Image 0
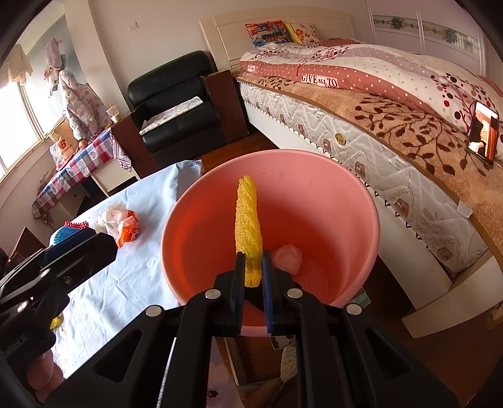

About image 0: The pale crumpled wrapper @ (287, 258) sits 349 millimeters from the camera.
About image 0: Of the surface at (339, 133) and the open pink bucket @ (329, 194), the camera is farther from the surface at (339, 133).
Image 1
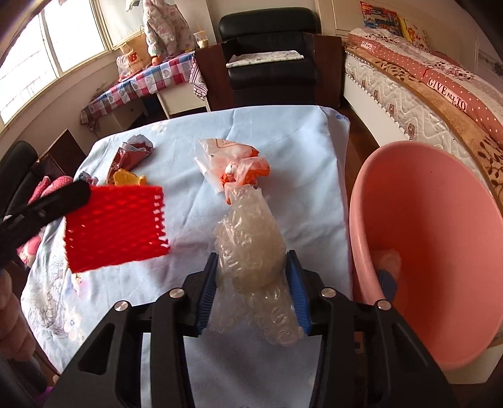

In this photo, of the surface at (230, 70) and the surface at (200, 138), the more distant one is the surface at (230, 70).
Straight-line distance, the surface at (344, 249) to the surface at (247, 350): 101 millimeters.
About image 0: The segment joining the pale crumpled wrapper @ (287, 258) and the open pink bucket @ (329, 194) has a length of 159 millimeters.
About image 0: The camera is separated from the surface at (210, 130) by 1270 millimeters.
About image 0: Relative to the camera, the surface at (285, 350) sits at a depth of 433 millimeters.
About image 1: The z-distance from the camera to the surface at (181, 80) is 1074 millimeters.
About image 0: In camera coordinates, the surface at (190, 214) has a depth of 239 millimeters.
